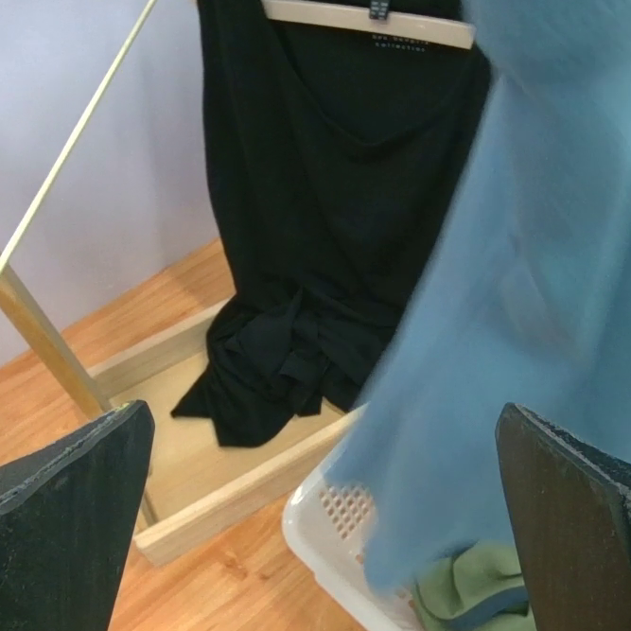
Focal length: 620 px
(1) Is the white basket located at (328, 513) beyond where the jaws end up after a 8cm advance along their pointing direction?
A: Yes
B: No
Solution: A
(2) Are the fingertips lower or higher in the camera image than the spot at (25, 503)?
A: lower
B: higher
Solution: B
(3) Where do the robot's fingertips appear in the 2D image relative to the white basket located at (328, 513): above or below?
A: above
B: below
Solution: A
